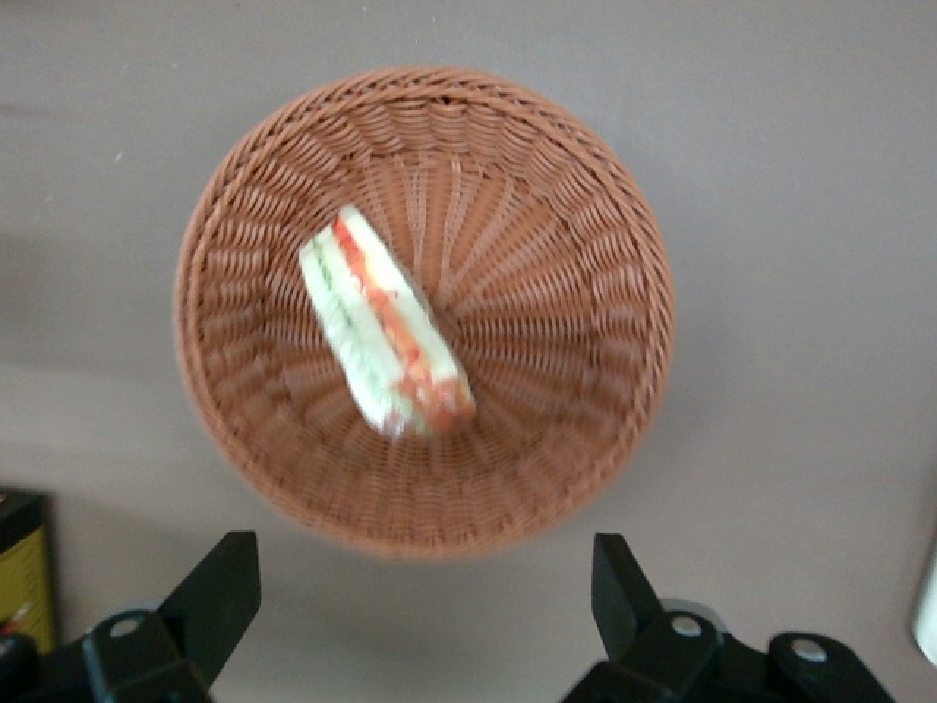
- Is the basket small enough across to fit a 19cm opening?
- Nope.
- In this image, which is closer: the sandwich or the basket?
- The sandwich.
